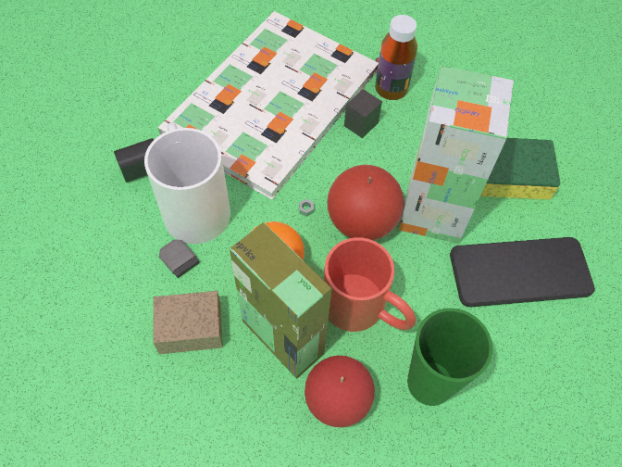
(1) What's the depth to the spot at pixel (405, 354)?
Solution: Approx. 66.7 centimeters.
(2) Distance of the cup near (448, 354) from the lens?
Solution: Approx. 63.3 centimeters.
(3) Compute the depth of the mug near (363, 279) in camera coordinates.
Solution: Approx. 70.3 centimeters.
